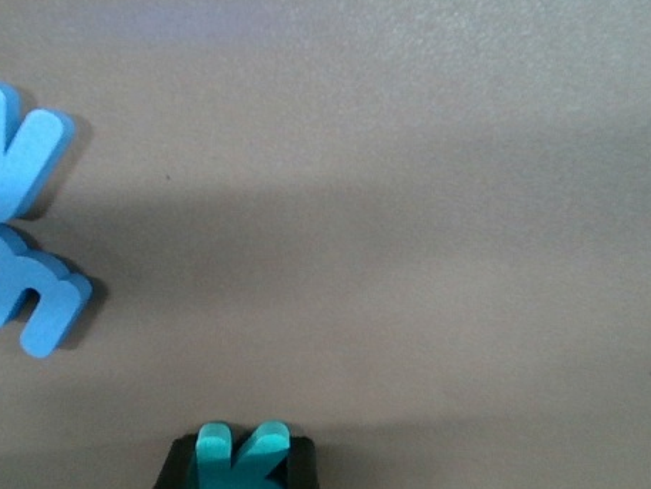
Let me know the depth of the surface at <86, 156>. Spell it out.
thirteen centimetres

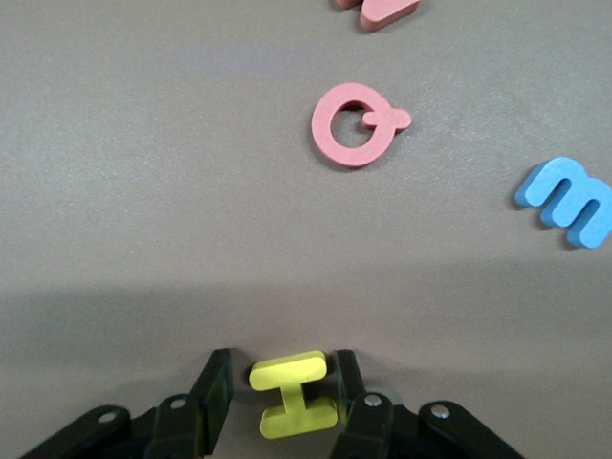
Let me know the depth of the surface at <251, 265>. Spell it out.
sixteen centimetres

